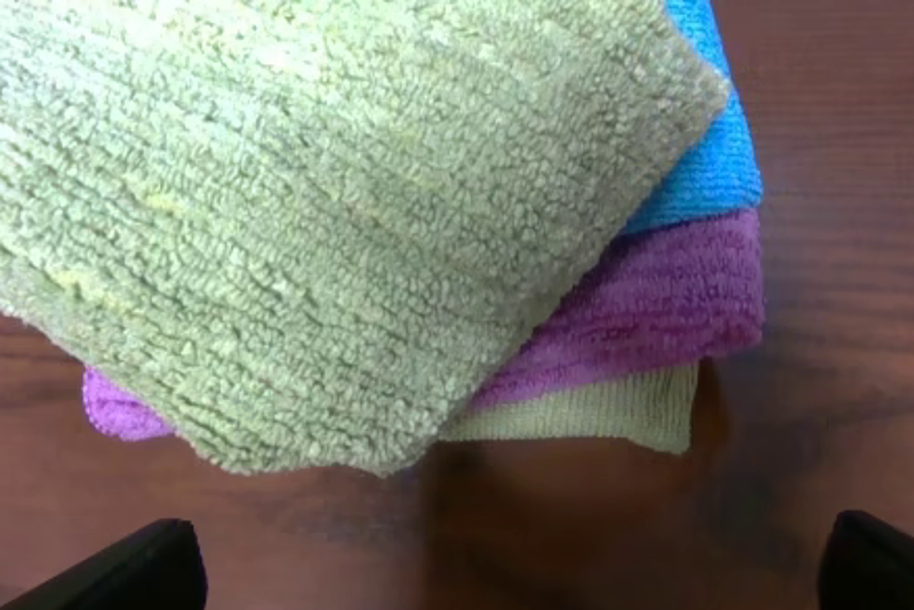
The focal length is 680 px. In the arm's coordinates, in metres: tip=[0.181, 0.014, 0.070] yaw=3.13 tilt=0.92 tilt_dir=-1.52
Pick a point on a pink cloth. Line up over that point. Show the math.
Pink cloth: pixel (663, 309)
Spot straight below the gripper: (521, 589)
Error right in the image ≈ 0.034 m
Error up in the image ≈ 0.055 m
Image right, in the arm's axes = (cos(yaw), sin(yaw)) = (cos(3.13), sin(3.13)) = (-1.000, 0.012)
Image up, in the arm's axes = (-sin(yaw), cos(yaw)) = (-0.012, -1.000)
Move = error right * image right + error up * image up = 0.034 * (-1.000, 0.012) + 0.055 * (-0.012, -1.000) = (-0.035, -0.055) m
Goal = tip + move = (0.181, 0.014) + (-0.035, -0.055) = (0.146, -0.041) m
Length of the move = sqrt((-0.035)^2 + (-0.055)^2) = 0.065 m
Lined up already (within 0.02 m)? 0.065 >= 0.02, so no
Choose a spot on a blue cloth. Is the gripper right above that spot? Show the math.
Blue cloth: pixel (713, 184)
Spot straight below the gripper: (521, 589)
Error right in the image ≈ 0.045 m
Error up in the image ≈ 0.076 m
Image right, in the arm's axes = (cos(yaw), sin(yaw)) = (cos(3.13), sin(3.13)) = (-1.000, 0.012)
Image up, in the arm's axes = (-sin(yaw), cos(yaw)) = (-0.012, -1.000)
Move = error right * image right + error up * image up = 0.045 * (-1.000, 0.012) + 0.076 * (-0.012, -1.000) = (-0.046, -0.075) m
Goal = tip + move = (0.181, 0.014) + (-0.046, -0.075) = (0.135, -0.061) m
Length of the move = sqrt((-0.046)^2 + (-0.075)^2) = 0.088 m
Lined up (within 0.02 m)? 0.088 >= 0.02, so no
